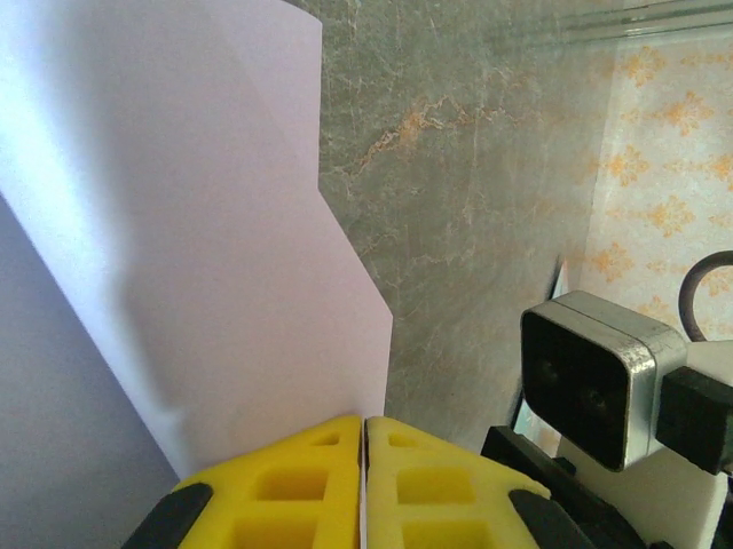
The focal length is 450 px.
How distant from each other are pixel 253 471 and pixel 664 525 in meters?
0.137

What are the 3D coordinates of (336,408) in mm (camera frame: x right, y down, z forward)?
(-5, 28, 93)

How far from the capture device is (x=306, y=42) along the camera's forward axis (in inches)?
3.69

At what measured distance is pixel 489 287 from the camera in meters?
0.244

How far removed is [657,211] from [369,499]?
27.47 inches

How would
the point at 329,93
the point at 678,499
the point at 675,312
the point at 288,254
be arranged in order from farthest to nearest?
1. the point at 675,312
2. the point at 678,499
3. the point at 329,93
4. the point at 288,254

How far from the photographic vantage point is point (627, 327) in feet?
0.424

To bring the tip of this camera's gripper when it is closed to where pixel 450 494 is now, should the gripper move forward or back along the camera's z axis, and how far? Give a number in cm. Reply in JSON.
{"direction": "back", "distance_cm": 2.2}

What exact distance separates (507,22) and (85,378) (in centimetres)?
22.3

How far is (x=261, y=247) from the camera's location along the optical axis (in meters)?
0.080

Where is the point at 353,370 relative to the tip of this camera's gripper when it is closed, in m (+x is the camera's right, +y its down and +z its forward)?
(-0.003, -0.014, 0.005)

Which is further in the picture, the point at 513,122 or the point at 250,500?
the point at 513,122

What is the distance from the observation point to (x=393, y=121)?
0.439ft

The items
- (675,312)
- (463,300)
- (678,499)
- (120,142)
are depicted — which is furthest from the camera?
(675,312)

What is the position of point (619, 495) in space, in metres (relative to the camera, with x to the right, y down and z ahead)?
(0.086, 0.073, 0.148)

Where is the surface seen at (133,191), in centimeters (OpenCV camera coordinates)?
(-3.1, -1.2, 6.2)

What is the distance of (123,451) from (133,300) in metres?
0.029

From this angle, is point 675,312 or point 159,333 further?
point 675,312

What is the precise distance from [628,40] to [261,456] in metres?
0.788

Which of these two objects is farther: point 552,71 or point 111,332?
point 552,71

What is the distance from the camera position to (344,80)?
11.1 centimetres

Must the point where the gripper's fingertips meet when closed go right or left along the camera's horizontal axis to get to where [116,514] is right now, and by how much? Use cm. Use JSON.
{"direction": "left", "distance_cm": 4.3}

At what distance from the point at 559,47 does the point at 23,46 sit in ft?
1.096

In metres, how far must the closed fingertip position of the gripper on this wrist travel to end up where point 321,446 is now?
0.018

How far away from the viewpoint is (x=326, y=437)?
0.082 m

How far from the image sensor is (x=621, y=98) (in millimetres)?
648

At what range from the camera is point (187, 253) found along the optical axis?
69 millimetres
